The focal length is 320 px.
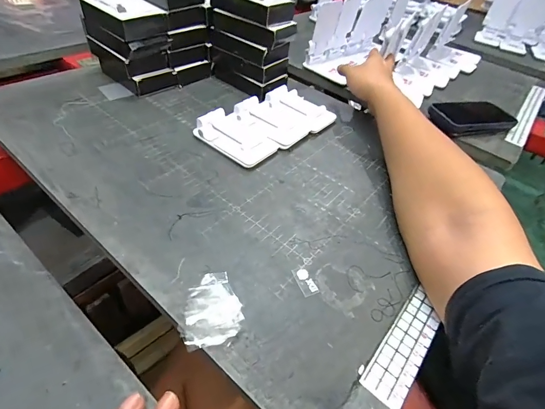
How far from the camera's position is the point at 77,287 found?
1.718 feet

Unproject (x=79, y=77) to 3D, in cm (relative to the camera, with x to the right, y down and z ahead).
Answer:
(-31.3, -20.6, 51.5)

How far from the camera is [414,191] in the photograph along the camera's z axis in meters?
0.33

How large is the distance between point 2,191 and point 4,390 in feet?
1.28

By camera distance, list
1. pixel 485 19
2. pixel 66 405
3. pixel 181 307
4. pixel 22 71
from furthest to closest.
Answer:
pixel 485 19 → pixel 22 71 → pixel 181 307 → pixel 66 405

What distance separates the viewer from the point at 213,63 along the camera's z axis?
560mm

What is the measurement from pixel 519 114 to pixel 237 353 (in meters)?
0.68

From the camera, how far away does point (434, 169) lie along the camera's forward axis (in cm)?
32.7

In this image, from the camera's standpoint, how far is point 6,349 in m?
0.23

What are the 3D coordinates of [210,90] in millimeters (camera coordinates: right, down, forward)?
(-106, -195, 541)

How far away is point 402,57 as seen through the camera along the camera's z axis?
2.176ft

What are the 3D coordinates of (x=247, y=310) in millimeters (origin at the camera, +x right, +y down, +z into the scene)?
(-21, 91, 273)

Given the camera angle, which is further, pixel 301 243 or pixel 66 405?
pixel 301 243

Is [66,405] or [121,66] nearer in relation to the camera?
[66,405]

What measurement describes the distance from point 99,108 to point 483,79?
30.71 inches

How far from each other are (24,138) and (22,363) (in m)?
0.29

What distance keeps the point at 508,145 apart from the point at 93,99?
66.0 cm

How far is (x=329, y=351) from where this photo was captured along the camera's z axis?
0.841ft

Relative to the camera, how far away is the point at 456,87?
0.66 metres

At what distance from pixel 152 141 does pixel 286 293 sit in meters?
0.28

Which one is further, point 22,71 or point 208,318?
point 22,71

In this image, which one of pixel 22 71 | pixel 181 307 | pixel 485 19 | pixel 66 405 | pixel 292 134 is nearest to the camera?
pixel 66 405

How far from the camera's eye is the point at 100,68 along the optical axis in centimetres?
54.2
